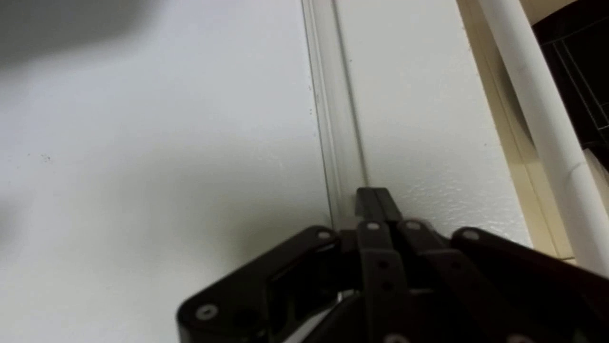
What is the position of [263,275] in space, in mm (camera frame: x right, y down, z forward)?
(-12, 29, 99)

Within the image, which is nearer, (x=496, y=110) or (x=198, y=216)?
(x=198, y=216)

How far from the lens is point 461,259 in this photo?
0.100 meters

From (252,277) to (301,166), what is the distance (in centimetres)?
10.2

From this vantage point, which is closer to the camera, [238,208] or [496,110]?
[238,208]

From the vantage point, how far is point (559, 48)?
0.812 meters

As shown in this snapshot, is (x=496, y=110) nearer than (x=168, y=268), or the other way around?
(x=168, y=268)

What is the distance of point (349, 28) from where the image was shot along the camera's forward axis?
206mm

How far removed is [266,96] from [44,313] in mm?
172

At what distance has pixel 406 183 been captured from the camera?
0.574ft

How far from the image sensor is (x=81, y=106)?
228 mm

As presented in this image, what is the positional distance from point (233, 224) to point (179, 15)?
0.497 feet

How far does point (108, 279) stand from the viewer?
0.629 feet

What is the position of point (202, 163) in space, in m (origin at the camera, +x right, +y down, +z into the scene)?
(-0.061, -0.006, 0.203)

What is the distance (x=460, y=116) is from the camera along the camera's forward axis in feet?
0.597

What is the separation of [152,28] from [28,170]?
0.121 metres

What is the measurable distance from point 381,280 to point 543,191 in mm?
884

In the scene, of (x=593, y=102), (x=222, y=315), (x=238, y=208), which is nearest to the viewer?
(x=222, y=315)

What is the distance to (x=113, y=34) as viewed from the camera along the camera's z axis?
0.242 m

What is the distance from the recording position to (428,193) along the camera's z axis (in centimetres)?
17.2

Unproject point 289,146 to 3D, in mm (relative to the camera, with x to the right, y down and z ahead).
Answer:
(-10, -15, 198)

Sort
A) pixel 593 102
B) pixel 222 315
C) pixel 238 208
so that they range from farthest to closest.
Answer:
1. pixel 593 102
2. pixel 238 208
3. pixel 222 315

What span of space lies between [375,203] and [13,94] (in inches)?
10.05
